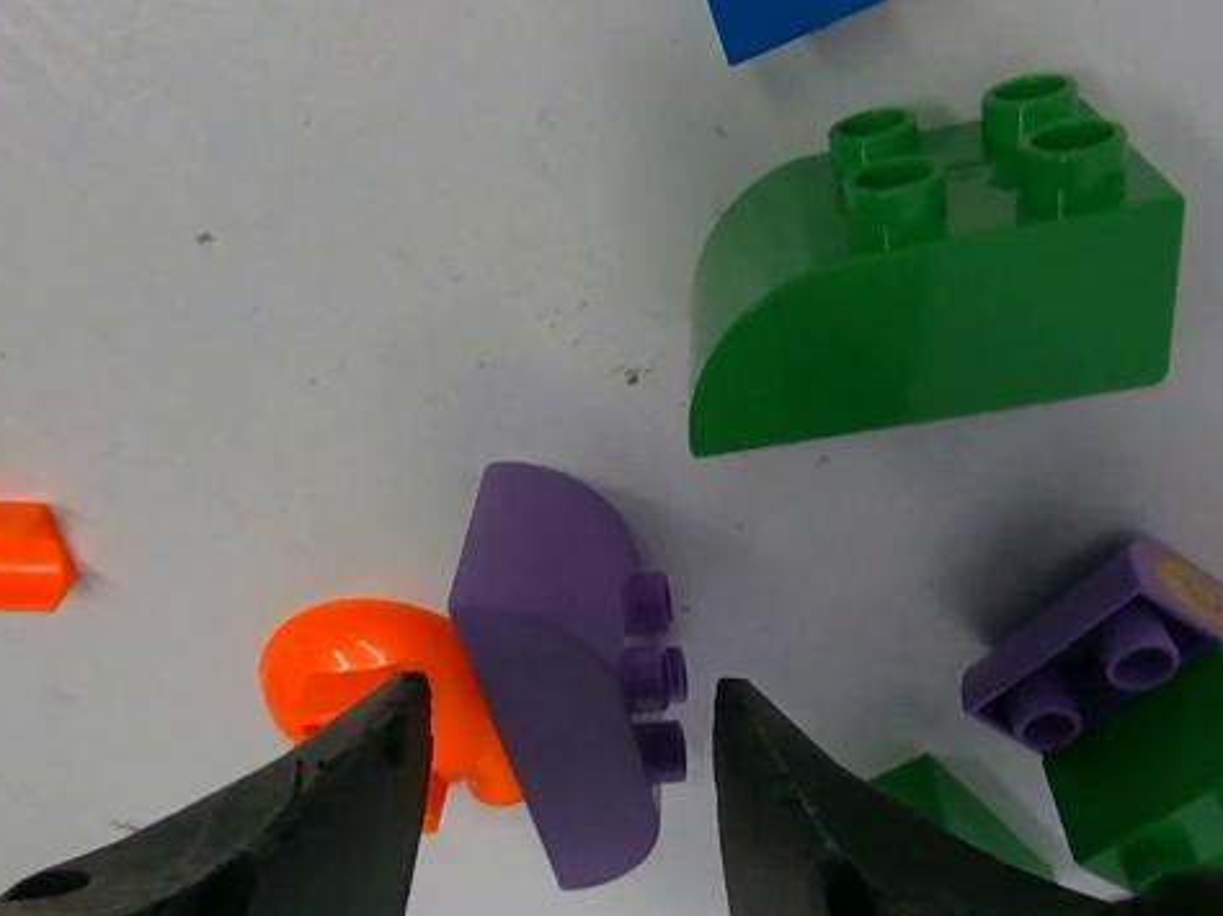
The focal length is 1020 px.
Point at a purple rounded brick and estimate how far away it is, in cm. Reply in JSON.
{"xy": [563, 667], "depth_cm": 13.1}
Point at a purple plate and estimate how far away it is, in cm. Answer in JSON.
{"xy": [1126, 641], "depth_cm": 13.3}
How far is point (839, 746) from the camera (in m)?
0.18
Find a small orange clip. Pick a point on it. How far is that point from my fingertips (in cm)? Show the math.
Where the fingertips would meet: at (566, 695), depth: about 14.9 cm
Small orange clip: at (3, 556), depth: about 16.0 cm
Forward = object depth - fingertip depth = 16.0 - 14.9 = 1.1 cm
Right of the fingertips: about -9.0 cm
Down from the fingertips: about -2.1 cm
Total distance = sqrt(forward^2 + right^2 + down^2) = sqrt(1.1^2 + (-9.0)^2 + (-2.1)^2) = 9.3 cm
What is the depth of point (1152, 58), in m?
0.11
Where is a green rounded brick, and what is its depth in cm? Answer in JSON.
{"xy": [930, 292], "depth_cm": 9.4}
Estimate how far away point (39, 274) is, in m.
0.13
